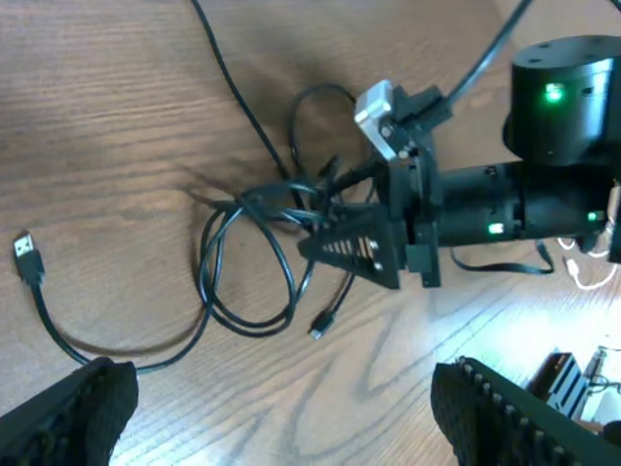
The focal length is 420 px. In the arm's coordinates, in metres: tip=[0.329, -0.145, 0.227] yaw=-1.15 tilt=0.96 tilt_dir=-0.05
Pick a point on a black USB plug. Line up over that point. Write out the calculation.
Black USB plug: at (27, 254)
Spot straight below the gripper: (92, 385)
Gap right in the image: about -0.054 m
Gap up in the image: about 0.080 m
Image right, in the arm's axes = (cos(yaw), sin(yaw)) = (cos(-1.15), sin(-1.15)) = (0.408, -0.913)
Image up, in the arm's axes = (-sin(yaw), cos(yaw)) = (0.913, 0.408)
Move = gap right * image right + gap up * image up = -0.054 * (0.408, -0.913) + 0.080 * (0.913, 0.408) = (0.051, 0.082) m
Goal = tip + move = (0.329, -0.145) + (0.051, 0.082) = (0.380, -0.063) m
Length of the move = sqrt(0.051^2 + 0.082^2) = 0.097 m
Already lined up (within 0.02 m)? 0.097 >= 0.02, so no
